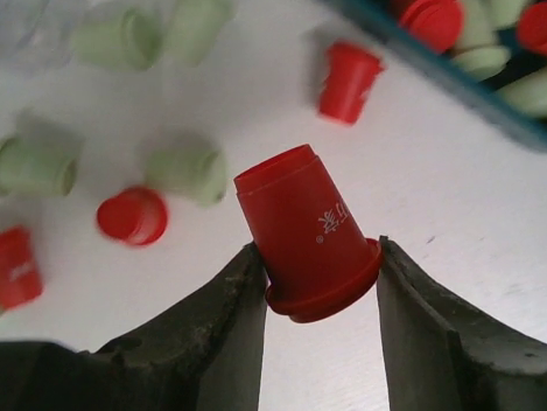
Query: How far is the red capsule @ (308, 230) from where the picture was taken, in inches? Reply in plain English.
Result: It's roughly 4.7 inches from the lens.
